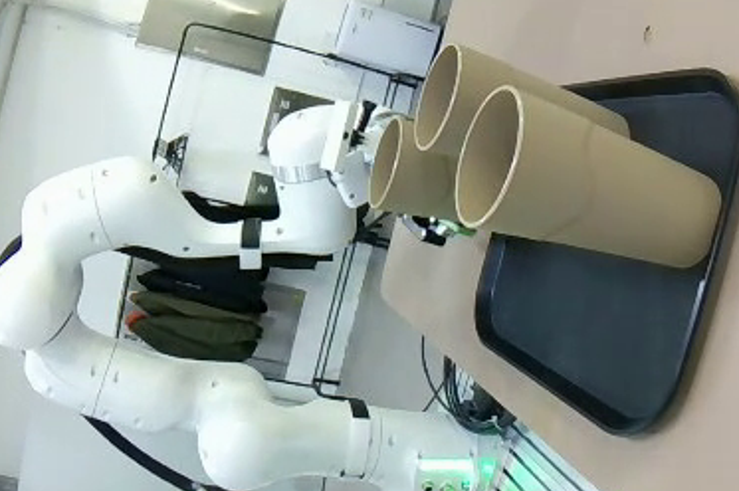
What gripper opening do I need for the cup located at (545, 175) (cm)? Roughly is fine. 7 cm.
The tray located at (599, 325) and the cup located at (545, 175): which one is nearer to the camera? The cup.
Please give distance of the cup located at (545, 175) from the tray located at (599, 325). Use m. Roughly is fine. 0.21 m.
